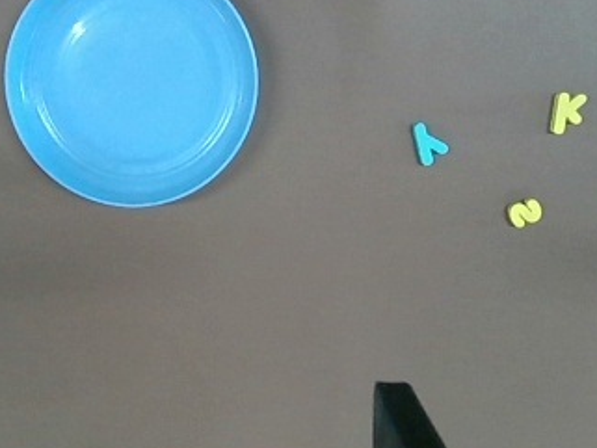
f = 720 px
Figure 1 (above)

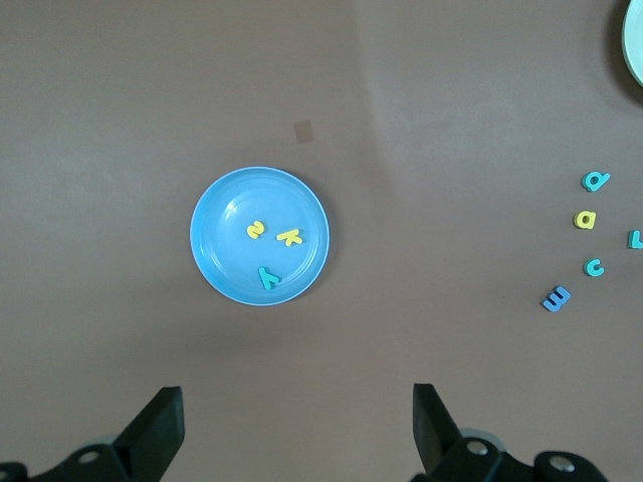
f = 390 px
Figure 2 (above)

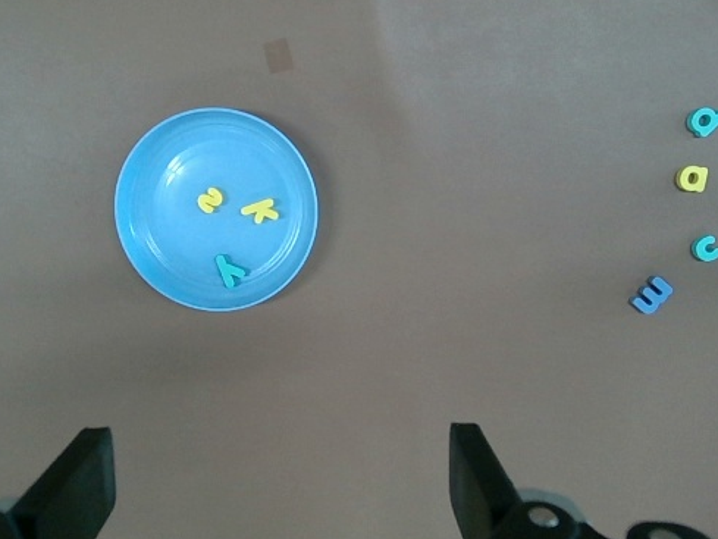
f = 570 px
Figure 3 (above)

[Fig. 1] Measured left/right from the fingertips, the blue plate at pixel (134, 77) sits 2.0 inches to the left.
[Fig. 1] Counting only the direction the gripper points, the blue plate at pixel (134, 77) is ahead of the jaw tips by 16.6 inches.
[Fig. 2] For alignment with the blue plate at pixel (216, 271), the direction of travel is left.
